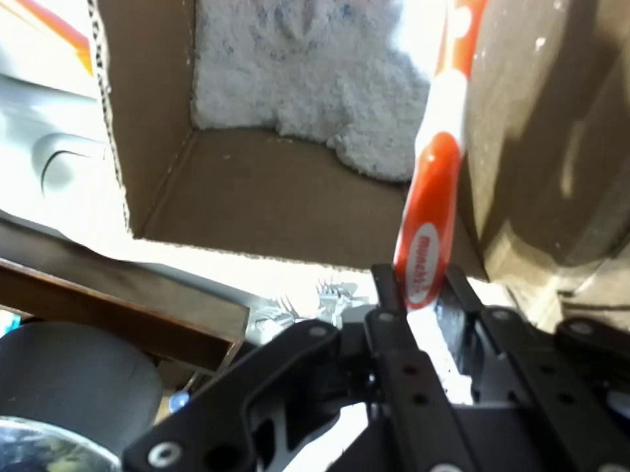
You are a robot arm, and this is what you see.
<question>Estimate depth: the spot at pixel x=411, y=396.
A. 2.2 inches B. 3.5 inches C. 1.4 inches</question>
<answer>B.</answer>
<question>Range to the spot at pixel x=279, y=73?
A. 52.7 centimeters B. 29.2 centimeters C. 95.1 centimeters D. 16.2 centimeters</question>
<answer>B.</answer>
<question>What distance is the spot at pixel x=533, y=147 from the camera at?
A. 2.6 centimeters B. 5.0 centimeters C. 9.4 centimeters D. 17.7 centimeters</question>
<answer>D.</answer>
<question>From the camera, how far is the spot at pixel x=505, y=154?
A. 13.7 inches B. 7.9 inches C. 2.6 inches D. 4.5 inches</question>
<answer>B.</answer>
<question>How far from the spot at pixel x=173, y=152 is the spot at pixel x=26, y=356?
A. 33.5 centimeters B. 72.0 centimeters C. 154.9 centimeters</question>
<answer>A.</answer>
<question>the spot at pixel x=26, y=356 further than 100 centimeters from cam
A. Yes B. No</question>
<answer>B.</answer>
